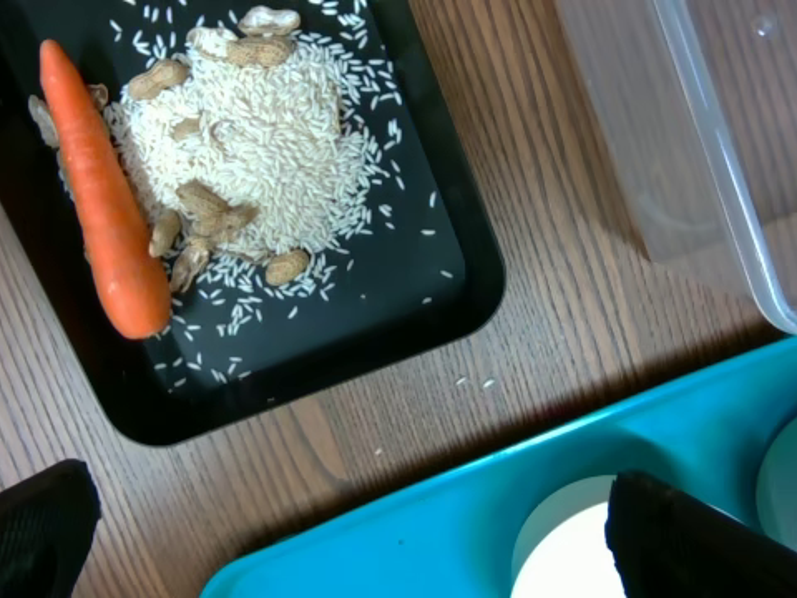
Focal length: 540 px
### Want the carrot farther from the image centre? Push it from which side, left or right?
right

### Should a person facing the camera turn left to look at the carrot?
no

